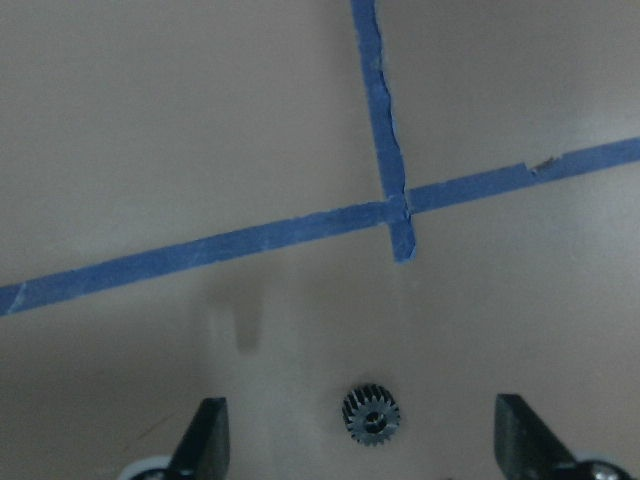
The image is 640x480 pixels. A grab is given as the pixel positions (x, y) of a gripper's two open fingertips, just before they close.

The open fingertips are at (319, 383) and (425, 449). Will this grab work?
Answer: No

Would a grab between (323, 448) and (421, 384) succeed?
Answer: Yes

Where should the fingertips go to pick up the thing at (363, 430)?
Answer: [[323, 442], [419, 390]]

